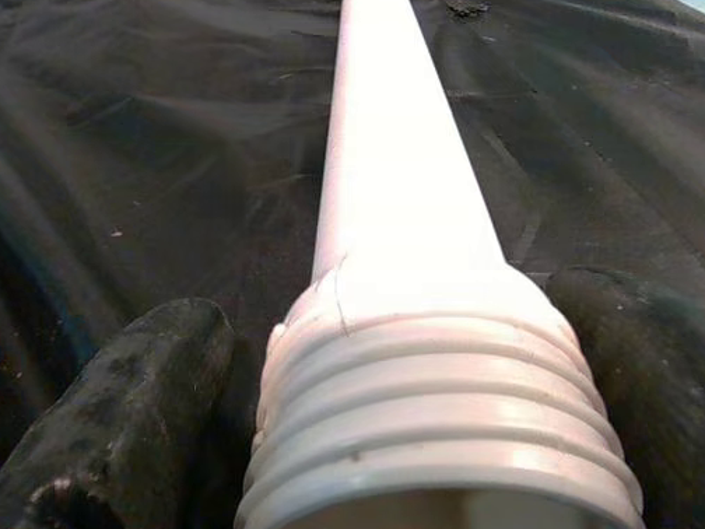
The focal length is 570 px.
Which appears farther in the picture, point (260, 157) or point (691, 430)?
point (260, 157)

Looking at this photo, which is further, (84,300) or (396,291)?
(84,300)

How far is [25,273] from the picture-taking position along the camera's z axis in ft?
0.38

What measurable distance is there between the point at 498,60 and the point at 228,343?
0.651ft

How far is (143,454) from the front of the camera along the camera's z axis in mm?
63

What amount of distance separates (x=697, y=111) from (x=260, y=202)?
17.3 centimetres

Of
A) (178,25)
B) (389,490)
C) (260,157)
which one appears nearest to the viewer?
(389,490)

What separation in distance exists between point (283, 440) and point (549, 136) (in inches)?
6.10

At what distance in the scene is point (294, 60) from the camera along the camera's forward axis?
20.7 centimetres

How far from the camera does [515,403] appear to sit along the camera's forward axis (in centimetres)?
6.4

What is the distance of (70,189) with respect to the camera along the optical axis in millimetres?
138

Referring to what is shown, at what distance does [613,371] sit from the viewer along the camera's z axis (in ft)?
0.25

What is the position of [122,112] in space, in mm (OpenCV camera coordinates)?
(-68, -45, 162)

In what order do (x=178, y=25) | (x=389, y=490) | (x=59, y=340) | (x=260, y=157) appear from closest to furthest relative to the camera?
(x=389, y=490) < (x=59, y=340) < (x=260, y=157) < (x=178, y=25)

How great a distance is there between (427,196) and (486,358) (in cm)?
5.1

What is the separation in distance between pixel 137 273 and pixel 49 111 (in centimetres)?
7.9

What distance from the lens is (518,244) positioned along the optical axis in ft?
0.49

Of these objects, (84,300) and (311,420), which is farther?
(84,300)

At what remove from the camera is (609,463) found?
0.06 metres

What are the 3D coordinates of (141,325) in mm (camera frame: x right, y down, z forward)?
(-30, 9, 80)

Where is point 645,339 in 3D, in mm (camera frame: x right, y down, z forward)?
(37, 9, 72)

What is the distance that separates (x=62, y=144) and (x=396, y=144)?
3.73 inches

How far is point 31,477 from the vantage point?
0.06 meters
